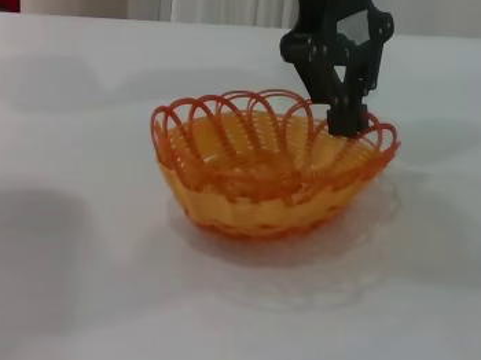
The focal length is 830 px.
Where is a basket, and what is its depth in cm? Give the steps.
Location: (263, 193)
Edge pixels: (160, 164), (386, 164)
Span in the image = 386 − 160 = 226 px
Actual span ≈ 12.8 cm
Depth = focal length × actual span ÷ span in the image = 830 × 12.8 ÷ 226 = 47.0 cm
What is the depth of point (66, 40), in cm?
76.2
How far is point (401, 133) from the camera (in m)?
0.634
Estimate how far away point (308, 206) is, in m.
0.445
